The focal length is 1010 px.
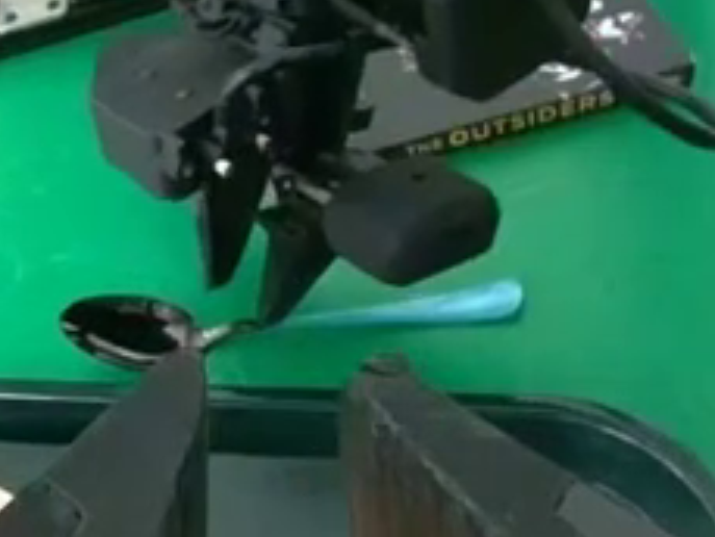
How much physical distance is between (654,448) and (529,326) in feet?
0.318

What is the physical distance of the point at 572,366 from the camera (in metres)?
0.459

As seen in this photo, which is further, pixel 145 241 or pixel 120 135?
pixel 145 241

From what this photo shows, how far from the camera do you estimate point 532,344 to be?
1.540 ft

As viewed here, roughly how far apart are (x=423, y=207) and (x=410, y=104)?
8.05 inches

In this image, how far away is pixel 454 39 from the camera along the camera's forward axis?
29.8cm

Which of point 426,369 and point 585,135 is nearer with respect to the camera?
point 426,369

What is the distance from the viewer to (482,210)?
0.379 meters

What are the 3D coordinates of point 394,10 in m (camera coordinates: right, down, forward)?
(0.010, -0.079, 0.311)

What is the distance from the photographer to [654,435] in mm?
398

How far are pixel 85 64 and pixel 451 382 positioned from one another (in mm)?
363

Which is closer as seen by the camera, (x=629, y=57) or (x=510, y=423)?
(x=510, y=423)

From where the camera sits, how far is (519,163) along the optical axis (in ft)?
1.789

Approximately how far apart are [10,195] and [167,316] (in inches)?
7.07

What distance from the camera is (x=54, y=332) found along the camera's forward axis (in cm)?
51.3

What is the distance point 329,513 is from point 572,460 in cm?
9.6

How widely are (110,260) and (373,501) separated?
47.0 cm

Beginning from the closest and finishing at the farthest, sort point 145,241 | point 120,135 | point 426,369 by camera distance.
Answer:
point 120,135 < point 426,369 < point 145,241

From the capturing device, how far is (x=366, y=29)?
0.354 metres

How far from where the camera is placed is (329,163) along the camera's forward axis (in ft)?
1.295

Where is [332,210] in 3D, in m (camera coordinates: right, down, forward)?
(-0.011, -0.021, 0.375)

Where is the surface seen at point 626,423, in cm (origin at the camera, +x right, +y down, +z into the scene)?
(9.7, 5.7, 40.2)

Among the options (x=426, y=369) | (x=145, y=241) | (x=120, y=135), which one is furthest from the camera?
(x=145, y=241)
